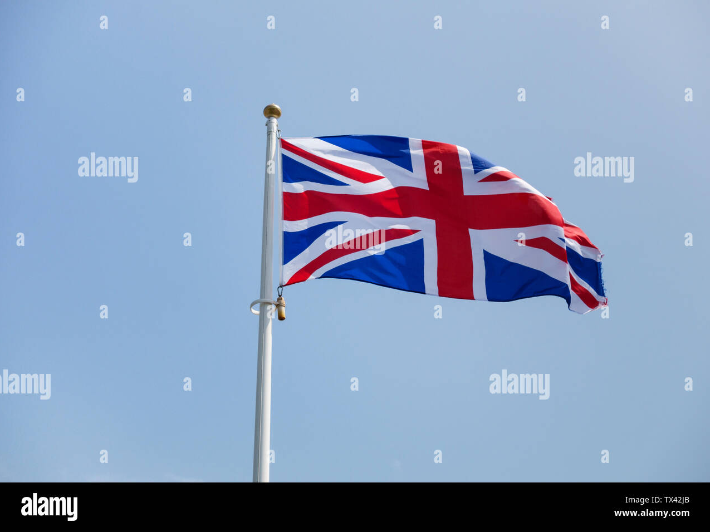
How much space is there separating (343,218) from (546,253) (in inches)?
154

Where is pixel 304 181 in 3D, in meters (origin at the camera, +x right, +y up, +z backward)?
(-0.88, 1.47, -13.63)

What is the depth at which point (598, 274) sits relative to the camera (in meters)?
15.1

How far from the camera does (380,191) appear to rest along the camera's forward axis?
14.3 m

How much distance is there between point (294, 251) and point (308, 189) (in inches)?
51.9

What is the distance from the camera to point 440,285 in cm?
1398

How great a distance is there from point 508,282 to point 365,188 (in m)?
3.13

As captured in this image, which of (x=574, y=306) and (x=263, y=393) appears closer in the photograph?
(x=263, y=393)

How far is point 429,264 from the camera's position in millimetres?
14007

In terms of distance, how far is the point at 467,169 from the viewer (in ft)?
49.6

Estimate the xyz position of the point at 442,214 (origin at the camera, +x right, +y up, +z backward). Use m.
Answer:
(1.63, 0.96, -14.67)

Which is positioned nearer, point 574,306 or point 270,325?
point 270,325

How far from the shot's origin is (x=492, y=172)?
15171 millimetres

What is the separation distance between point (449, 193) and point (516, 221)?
4.57 ft

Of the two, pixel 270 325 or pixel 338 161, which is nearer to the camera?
pixel 270 325

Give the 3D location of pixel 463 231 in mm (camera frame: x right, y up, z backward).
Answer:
(2018, 650, -14679)

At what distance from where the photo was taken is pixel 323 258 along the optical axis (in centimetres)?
1308

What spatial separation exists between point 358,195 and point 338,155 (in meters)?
0.83

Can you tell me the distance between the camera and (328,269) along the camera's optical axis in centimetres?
1304

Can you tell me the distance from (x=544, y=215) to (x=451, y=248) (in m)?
2.00

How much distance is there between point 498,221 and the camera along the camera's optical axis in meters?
14.9
